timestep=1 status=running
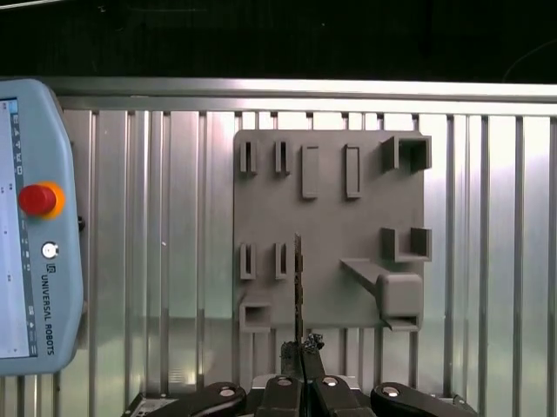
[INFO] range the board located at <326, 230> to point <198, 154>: 16.4 cm
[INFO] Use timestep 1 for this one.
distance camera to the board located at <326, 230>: 37.6 cm
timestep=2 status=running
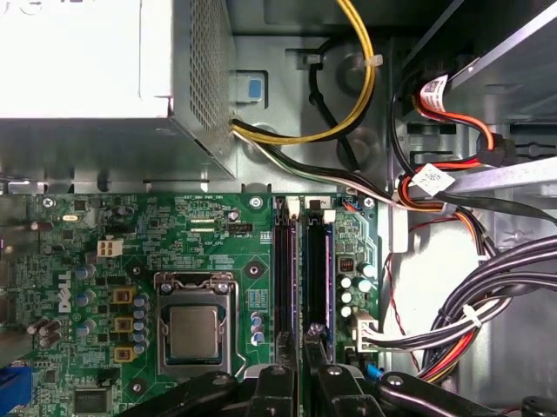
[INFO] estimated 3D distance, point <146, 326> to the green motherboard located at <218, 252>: 6.5 cm
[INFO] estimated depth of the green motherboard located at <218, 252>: 22.1 cm
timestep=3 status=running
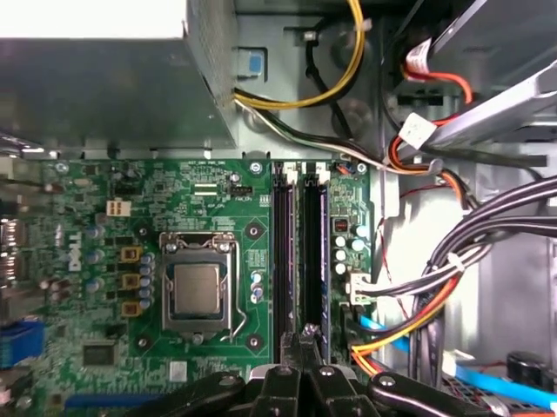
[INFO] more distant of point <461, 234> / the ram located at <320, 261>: The ram located at <320, 261>
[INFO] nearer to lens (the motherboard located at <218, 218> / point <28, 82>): Point <28, 82>
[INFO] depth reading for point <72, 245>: 23.3 cm
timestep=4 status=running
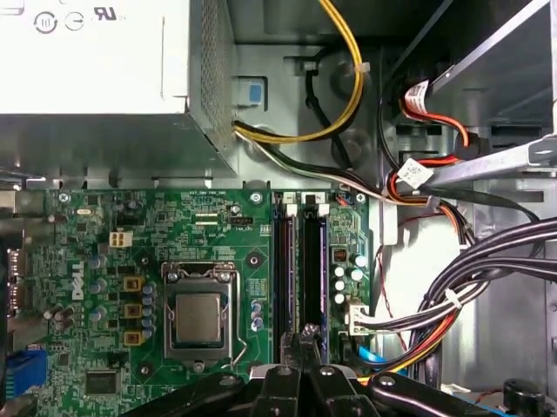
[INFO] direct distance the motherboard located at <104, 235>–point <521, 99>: 27.3 cm
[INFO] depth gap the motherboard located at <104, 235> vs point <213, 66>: 9.4 cm
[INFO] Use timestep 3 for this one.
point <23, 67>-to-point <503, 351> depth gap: 14.0 cm
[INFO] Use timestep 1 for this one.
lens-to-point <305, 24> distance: 118.5 cm
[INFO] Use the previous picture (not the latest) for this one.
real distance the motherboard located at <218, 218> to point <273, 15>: 15.4 cm
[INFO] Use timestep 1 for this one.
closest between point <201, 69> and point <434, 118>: Point <434, 118>
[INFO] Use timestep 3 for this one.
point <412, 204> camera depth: 25.4 cm
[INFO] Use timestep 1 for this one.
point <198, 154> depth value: 38.0 cm
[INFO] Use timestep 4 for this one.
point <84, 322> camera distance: 23.5 cm
